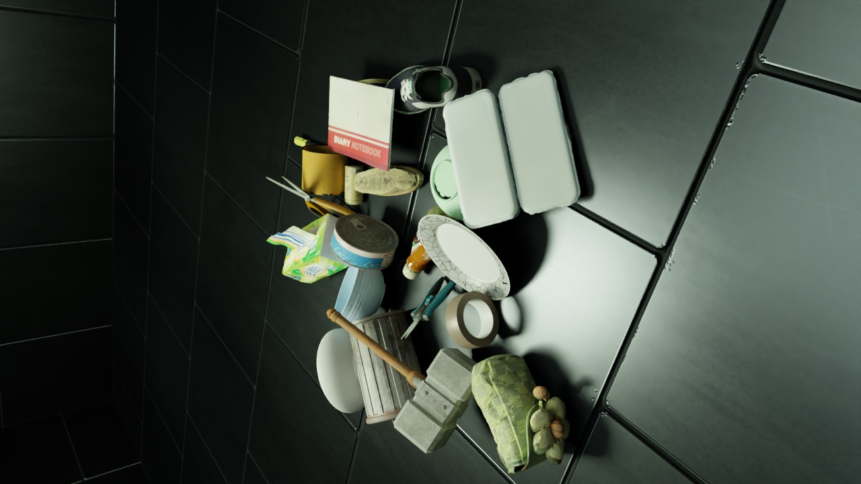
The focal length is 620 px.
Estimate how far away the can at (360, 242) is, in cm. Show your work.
Edge pixels: (330, 242), (398, 242)
True size across the view ≈ 13.5 cm
Size in the image = 398 − 330 = 68 px
Distance = focal length × true size / size in the image = 620 × 13.5 / 68 = 123.1 cm
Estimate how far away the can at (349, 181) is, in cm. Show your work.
Edge pixels: (352, 165), (353, 205)
True size across the view ≈ 8.6 cm
Size in the image = √((353 − 352)² + (205 − 165)²) = 40 px
Distance = focal length × true size / size in the image = 620 × 8.6 / 40 = 133.3 cm
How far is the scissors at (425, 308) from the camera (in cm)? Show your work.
Edge pixels: (450, 280), (401, 339)
True size across the view ≈ 13.6 cm
Size in the image = √((450 − 401)² + (339 − 280)²) = 77 px
Distance = focal length × true size / size in the image = 620 × 13.6 / 77 = 109.5 cm
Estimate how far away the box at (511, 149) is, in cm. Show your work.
Edge pixels: (504, 84), (535, 214)
True size across the view ≈ 20.1 cm
Size in the image = √((535 − 504)² + (214 − 84)²) = 134 px
Distance = focal length × true size / size in the image = 620 × 20.1 / 134 = 93.0 cm
